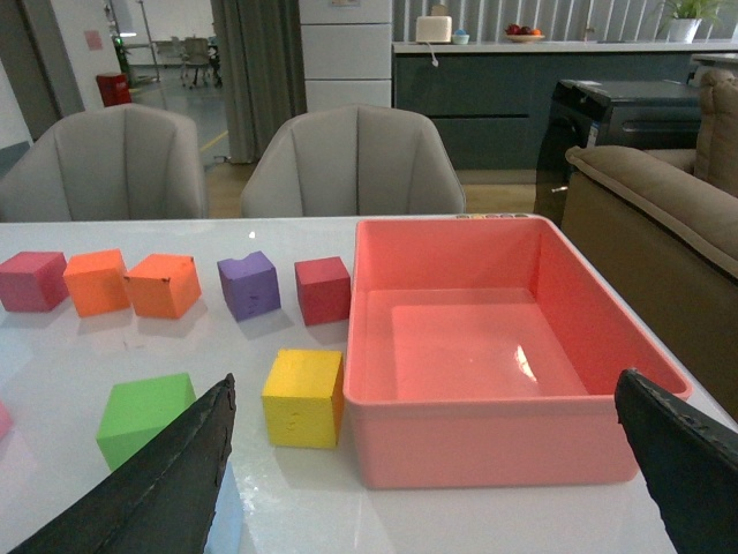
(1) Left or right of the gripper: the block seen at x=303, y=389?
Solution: Pretty sure it's left.
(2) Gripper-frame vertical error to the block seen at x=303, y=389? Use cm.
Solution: The gripper should go 20.0 cm down.
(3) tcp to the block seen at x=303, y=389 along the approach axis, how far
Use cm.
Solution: Around 21.2 cm forward.
